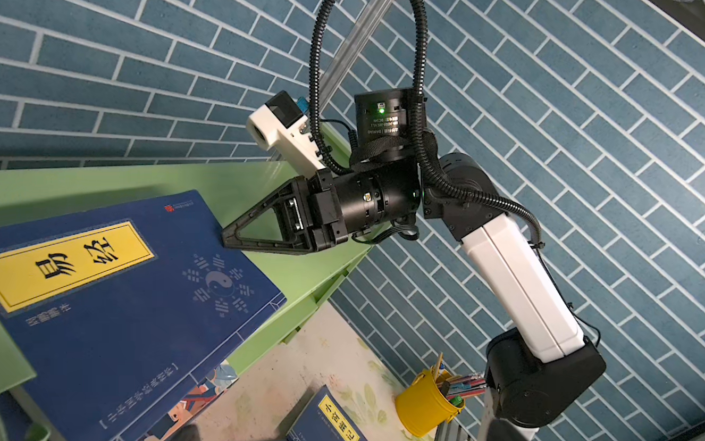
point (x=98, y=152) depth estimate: 52 cm
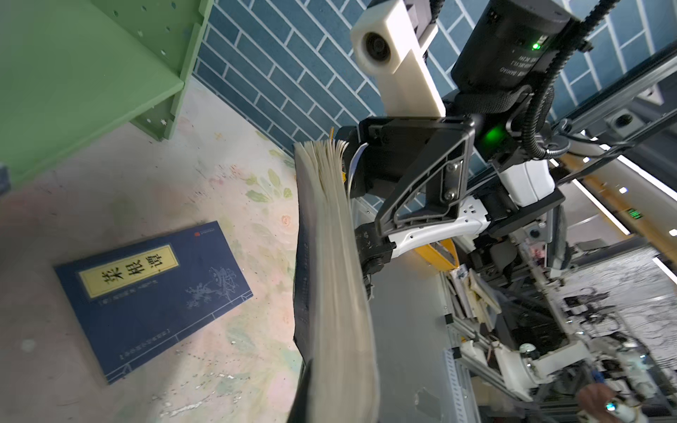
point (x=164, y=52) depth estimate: 33 cm
